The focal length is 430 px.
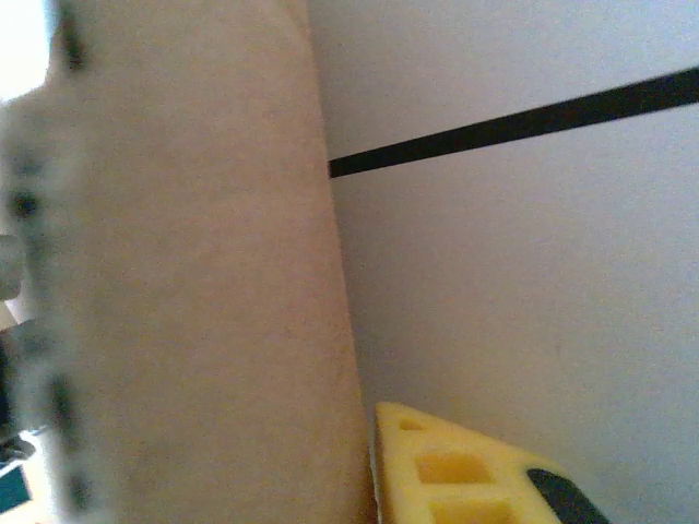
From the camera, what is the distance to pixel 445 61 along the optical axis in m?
0.072

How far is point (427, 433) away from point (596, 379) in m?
0.028

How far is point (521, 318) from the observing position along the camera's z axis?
0.239 ft

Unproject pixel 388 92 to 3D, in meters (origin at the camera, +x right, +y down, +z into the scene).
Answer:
(0.008, -0.033, 0.083)

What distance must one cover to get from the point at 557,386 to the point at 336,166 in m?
0.063

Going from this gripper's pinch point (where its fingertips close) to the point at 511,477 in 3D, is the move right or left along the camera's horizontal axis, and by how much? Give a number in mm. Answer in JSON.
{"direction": "right", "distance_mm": 21}

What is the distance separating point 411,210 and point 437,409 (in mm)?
44

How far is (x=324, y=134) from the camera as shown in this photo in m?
0.099

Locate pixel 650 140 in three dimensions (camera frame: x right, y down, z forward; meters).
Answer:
(0.038, -0.016, 0.053)

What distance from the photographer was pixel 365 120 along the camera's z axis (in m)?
0.089

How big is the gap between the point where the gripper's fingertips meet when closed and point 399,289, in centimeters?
3.1

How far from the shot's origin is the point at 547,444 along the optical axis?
7.5cm

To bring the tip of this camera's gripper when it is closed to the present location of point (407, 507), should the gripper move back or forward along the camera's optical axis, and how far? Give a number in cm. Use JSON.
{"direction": "back", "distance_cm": 3.8}

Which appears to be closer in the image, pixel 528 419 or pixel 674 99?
pixel 674 99

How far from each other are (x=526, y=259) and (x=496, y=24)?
0.119 ft

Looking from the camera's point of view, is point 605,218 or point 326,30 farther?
point 326,30

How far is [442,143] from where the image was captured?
0.076 metres

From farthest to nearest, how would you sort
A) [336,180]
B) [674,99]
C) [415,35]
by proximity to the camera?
1. [336,180]
2. [415,35]
3. [674,99]

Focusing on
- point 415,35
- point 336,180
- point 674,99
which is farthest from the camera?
point 336,180

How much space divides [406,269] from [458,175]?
23 mm

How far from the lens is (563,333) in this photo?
0.068m

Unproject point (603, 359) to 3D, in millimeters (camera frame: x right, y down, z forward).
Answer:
(38, 14, 64)

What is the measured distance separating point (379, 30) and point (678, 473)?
86 millimetres

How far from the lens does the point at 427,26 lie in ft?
0.239

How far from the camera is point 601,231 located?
0.060 metres

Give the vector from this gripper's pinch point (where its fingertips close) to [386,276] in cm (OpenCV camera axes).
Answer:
(0.6, -3.2, 0.2)
